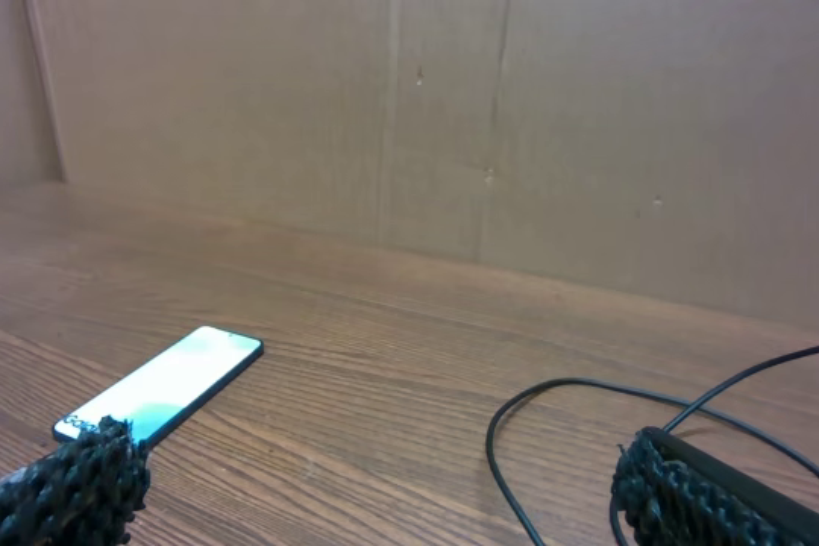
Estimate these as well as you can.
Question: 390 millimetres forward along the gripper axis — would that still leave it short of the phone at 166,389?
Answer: no

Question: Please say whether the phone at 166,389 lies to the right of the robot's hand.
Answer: no

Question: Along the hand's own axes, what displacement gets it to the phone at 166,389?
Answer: 181 millimetres left, then 175 millimetres down, then 240 millimetres forward

